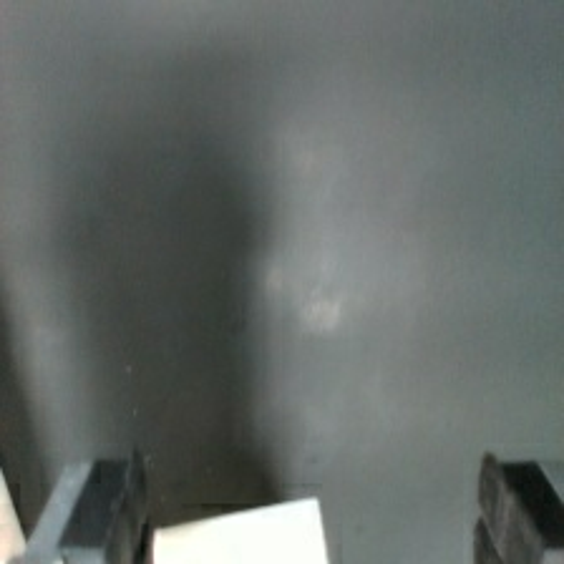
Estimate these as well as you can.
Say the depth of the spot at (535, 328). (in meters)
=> It's about 0.169 m away.
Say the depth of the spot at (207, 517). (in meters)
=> It's about 0.176 m away.
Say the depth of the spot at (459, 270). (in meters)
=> It's about 0.151 m away.
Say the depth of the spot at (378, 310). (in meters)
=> It's about 0.152 m away.
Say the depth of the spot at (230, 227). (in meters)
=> It's about 0.130 m away.
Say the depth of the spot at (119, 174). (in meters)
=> It's about 0.118 m away.
